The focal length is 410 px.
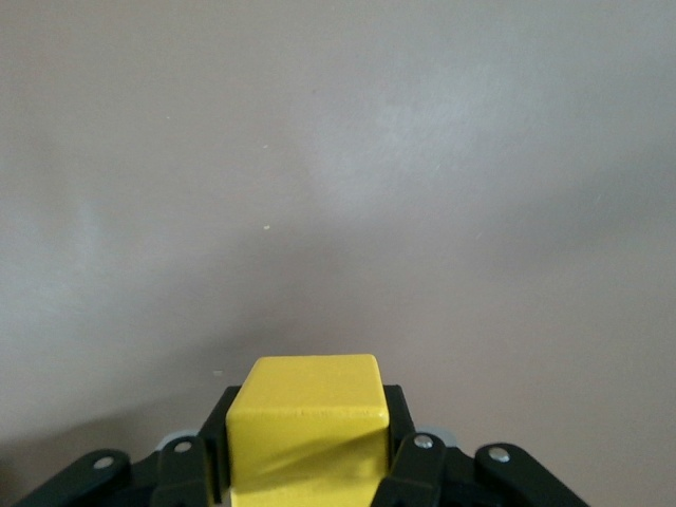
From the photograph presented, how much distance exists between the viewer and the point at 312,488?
0.410 feet

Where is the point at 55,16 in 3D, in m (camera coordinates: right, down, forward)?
(-0.254, -0.213, 0.361)

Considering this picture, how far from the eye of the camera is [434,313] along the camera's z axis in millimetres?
397

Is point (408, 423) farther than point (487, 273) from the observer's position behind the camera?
No

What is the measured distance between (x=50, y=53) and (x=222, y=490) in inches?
16.45

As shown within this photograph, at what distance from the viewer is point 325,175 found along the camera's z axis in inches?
14.96

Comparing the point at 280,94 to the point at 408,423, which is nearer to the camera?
the point at 408,423

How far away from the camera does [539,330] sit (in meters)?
0.399

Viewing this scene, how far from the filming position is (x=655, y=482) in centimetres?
42.0

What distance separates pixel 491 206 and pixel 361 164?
12.8 centimetres

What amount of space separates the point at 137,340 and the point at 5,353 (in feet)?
0.445

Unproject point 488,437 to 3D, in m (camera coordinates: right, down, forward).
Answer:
(0.151, 0.187, 0.415)

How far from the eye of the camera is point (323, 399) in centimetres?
12.7

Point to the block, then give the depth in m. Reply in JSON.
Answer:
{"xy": [307, 421], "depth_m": 0.122}

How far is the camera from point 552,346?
0.401 m

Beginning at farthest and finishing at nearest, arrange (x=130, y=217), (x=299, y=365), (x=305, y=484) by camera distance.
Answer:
(x=130, y=217) > (x=299, y=365) > (x=305, y=484)

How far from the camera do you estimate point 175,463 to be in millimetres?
106

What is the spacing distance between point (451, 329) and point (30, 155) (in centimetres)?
43.3
